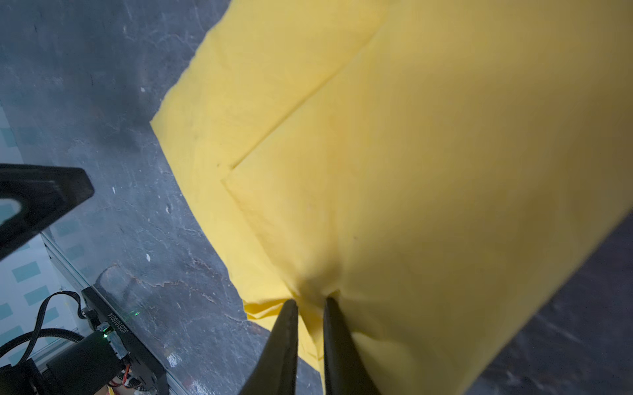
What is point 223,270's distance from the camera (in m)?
0.132

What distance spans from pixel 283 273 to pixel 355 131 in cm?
6.7

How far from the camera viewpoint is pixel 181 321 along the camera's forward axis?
0.189 meters

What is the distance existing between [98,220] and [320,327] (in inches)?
10.16

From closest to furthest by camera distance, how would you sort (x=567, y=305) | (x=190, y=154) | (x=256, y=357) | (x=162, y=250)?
1. (x=567, y=305)
2. (x=190, y=154)
3. (x=256, y=357)
4. (x=162, y=250)

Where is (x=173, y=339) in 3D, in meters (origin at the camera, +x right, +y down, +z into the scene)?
(-0.133, 0.137, 0.214)

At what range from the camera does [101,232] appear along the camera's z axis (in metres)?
0.233

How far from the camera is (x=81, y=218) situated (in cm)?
25.6

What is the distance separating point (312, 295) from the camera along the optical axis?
0.312ft

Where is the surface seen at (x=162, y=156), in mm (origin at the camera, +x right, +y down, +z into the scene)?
(-88, -18, 131)

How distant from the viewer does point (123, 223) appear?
0.194 metres

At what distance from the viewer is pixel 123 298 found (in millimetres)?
262

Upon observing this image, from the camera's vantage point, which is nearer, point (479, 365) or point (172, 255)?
point (479, 365)

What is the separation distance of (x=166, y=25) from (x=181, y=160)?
2.28 inches

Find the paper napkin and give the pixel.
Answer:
(410, 171)

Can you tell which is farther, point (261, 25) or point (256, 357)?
point (256, 357)

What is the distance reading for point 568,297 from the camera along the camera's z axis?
55mm

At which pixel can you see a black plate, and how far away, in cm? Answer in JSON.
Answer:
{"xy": [134, 345], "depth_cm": 27.4}

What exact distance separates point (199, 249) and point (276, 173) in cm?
9.0
